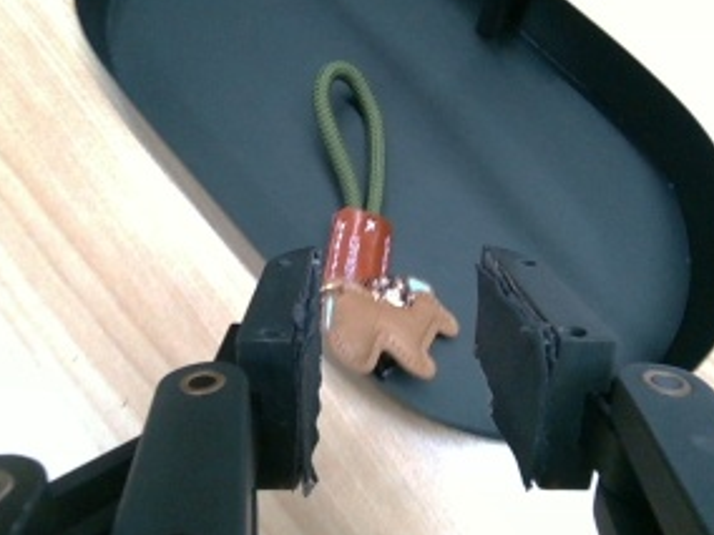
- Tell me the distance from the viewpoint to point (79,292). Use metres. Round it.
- approximately 0.21 m
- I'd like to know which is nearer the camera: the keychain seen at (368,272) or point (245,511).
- point (245,511)
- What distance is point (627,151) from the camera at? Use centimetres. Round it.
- approximately 22 cm
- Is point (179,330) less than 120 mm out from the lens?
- no
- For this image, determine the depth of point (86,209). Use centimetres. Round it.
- approximately 22 cm
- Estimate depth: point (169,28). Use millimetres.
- approximately 245 mm
